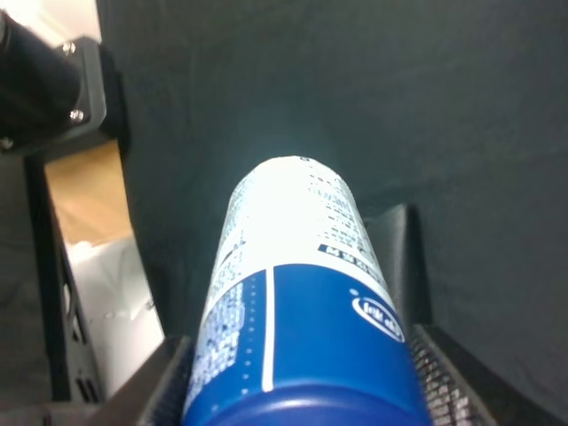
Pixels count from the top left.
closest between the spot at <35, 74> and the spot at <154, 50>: the spot at <35, 74>
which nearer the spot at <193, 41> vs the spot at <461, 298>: the spot at <461, 298>
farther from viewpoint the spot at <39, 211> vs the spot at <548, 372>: the spot at <39, 211>
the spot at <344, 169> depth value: 42.7 centimetres
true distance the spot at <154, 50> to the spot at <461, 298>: 34.3 centimetres
